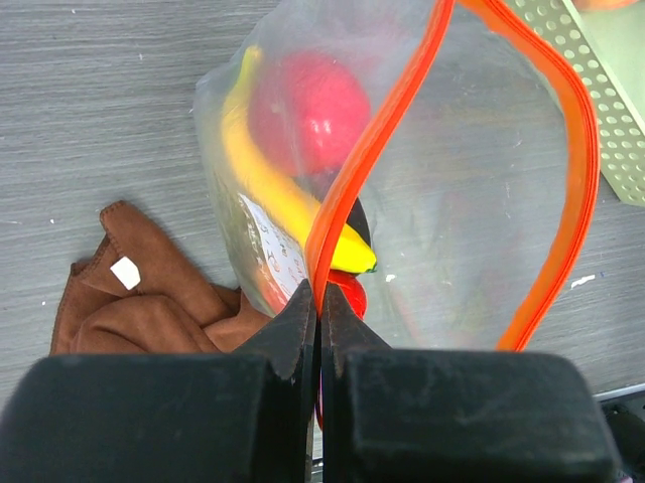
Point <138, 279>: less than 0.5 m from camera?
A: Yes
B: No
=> A
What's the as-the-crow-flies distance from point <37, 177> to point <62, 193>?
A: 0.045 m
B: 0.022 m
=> B
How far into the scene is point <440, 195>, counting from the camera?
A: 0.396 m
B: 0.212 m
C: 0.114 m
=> A
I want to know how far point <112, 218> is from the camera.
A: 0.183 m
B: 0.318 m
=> B
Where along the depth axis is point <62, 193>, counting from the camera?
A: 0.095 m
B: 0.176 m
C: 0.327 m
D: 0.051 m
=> C
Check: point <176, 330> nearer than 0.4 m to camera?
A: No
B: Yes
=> B
